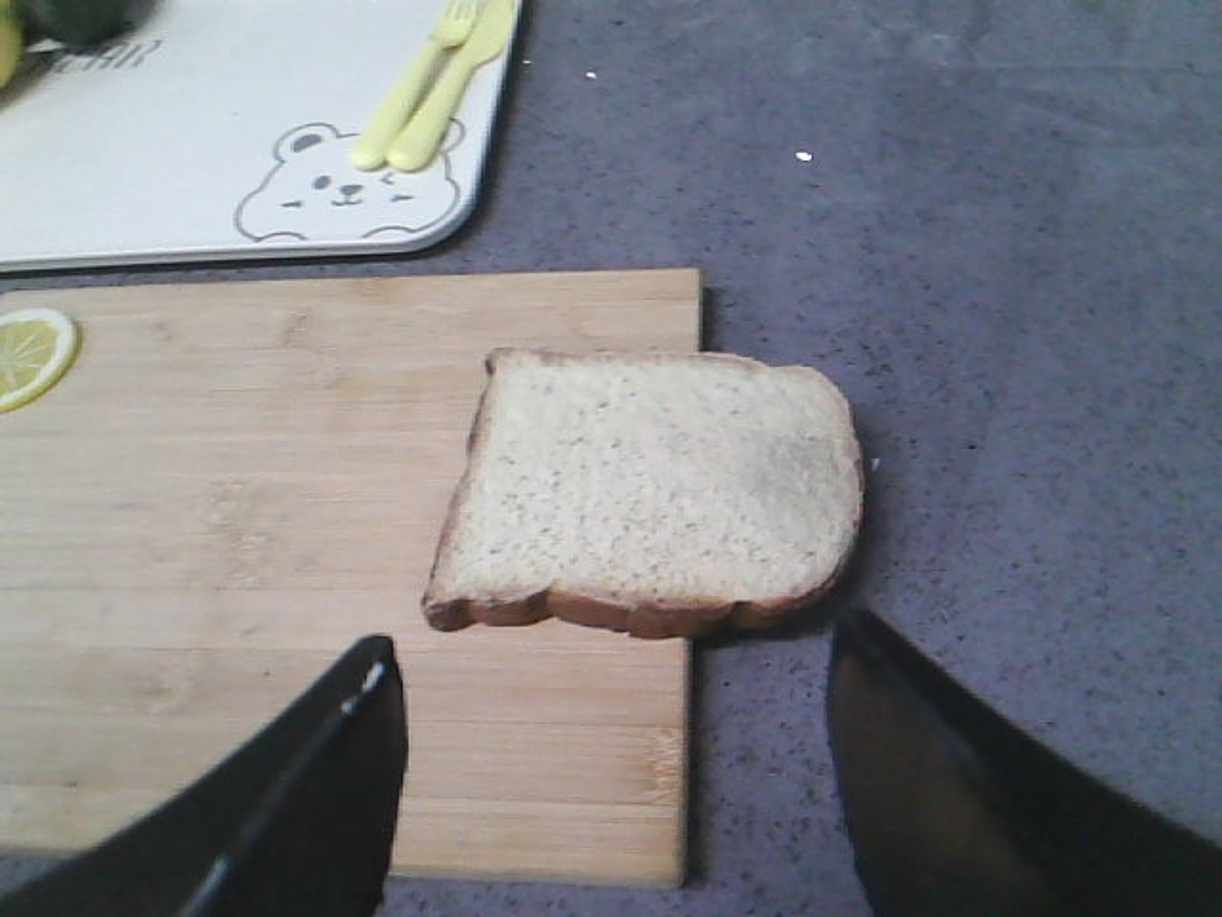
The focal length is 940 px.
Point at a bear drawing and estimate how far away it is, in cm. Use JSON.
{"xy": [316, 195], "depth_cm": 48.1}
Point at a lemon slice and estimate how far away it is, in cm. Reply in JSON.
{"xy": [41, 339], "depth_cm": 41.6}
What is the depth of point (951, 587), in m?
0.32
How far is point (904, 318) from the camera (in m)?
0.39
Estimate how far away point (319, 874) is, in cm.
8.6
